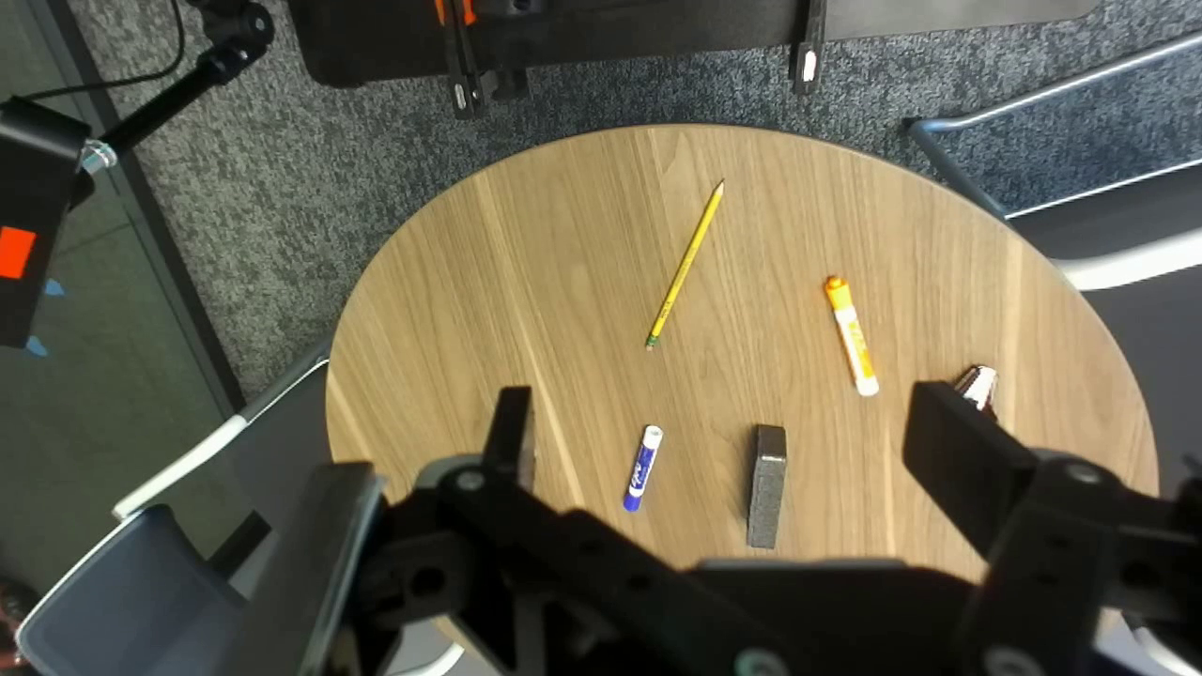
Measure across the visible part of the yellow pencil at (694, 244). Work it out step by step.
Actual span ≈ 18.8 cm
Opposite edges: (647, 350), (723, 179)
Span in pixels = √((723 − 647)² + (350 − 179)²) = 187 px
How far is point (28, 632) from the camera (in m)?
1.13
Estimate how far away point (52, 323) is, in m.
1.60
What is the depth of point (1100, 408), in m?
0.61
